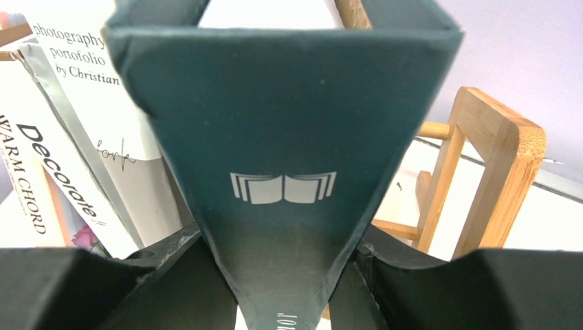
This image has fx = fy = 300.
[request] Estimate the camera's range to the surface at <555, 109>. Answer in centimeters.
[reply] 30.2 centimeters
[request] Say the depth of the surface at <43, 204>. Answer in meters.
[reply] 0.219 meters
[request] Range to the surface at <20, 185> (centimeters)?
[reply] 21.6 centimeters
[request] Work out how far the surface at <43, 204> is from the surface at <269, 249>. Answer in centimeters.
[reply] 22.6 centimeters
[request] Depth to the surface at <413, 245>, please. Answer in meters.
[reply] 0.321 meters
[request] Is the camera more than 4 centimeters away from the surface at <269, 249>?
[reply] yes
